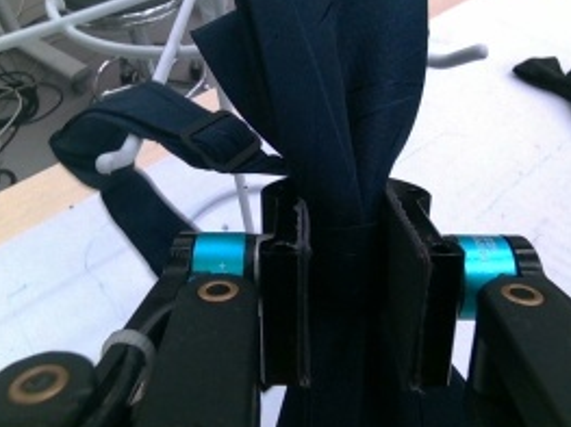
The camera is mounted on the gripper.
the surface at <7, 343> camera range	29.8 cm
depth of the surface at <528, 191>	35.7 cm
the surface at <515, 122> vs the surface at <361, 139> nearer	the surface at <361, 139>
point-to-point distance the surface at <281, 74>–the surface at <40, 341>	28.5 cm
